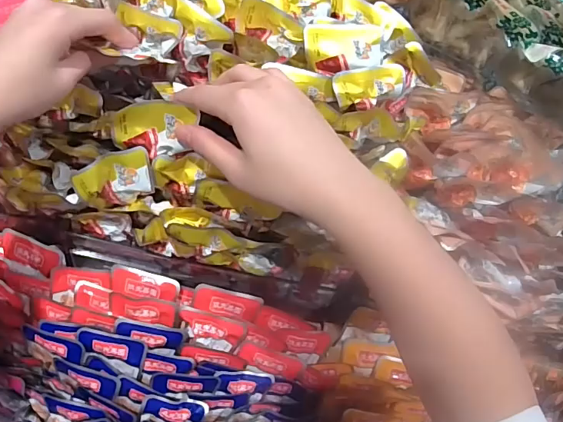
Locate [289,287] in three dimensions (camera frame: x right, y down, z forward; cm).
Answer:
(0.9, 8.0, 49.4)

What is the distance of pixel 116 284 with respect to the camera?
45.7cm

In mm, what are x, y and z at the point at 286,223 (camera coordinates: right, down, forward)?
(4, 11, 410)

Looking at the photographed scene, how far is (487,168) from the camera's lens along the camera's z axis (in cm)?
51.0

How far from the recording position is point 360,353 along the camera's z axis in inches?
19.85

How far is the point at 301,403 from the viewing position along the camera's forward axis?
49.7cm

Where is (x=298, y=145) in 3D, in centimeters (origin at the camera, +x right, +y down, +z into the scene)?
(1.1, -4.0, 29.4)

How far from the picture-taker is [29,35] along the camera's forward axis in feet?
0.794

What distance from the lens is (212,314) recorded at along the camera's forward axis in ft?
1.532

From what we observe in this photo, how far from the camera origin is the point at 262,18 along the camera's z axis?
405 millimetres

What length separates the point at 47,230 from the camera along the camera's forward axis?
43.1 cm

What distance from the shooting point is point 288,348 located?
494 mm
